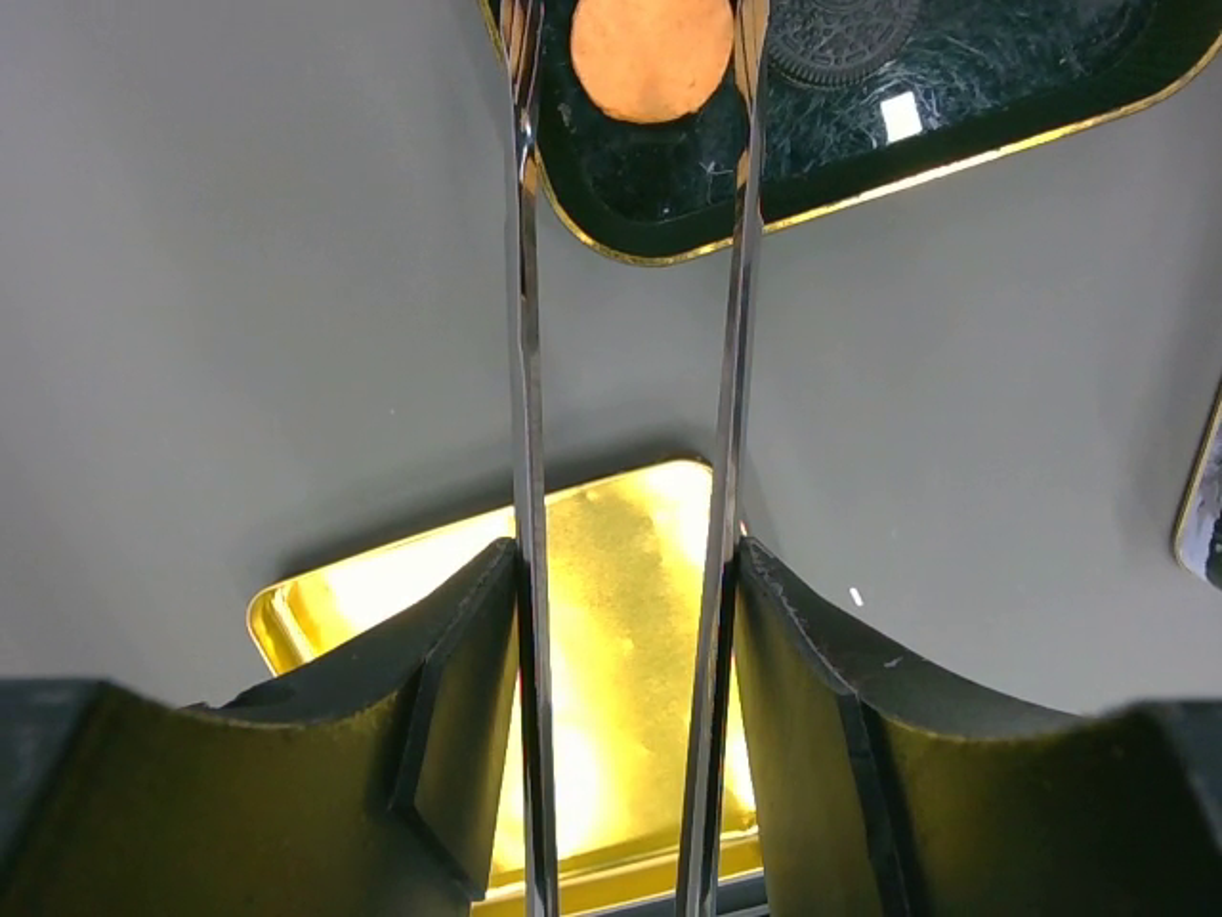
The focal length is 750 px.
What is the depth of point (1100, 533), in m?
0.253
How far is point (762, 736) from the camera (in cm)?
11.2
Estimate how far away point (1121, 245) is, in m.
0.221
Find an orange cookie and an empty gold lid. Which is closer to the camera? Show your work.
Orange cookie: at (653, 54), depth ≈ 19.6 cm
Empty gold lid: at (346, 598), depth ≈ 26.9 cm
Comparison: 19.6 < 26.9
Closer: orange cookie
